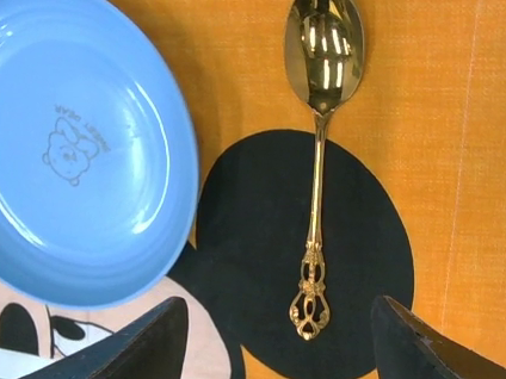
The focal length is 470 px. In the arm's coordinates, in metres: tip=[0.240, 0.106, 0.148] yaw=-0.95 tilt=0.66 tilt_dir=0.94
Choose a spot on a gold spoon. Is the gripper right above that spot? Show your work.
Gold spoon: at (322, 32)
Going straight down, the gripper lands at: (335, 220)
Gap right in the image ≈ -0.006 m
Gap up in the image ≈ 0.099 m
Image right, in the arm's axes = (cos(yaw), sin(yaw)) = (cos(-0.95), sin(-0.95)) = (0.582, -0.813)
Image up, in the arm's axes = (-sin(yaw), cos(yaw)) = (0.813, 0.582)
Move = gap right × image right + gap up × image up = -0.006 × (0.582, -0.813) + 0.099 × (0.813, 0.582) = (0.077, 0.062) m
New position = tip + move = (0.240, 0.106) + (0.077, 0.062) = (0.317, 0.168) m
Length of the move = √(0.077² + 0.062²) = 0.099 m
Lined up (within 0.02 m)? 0.099 ≥ 0.02, so no
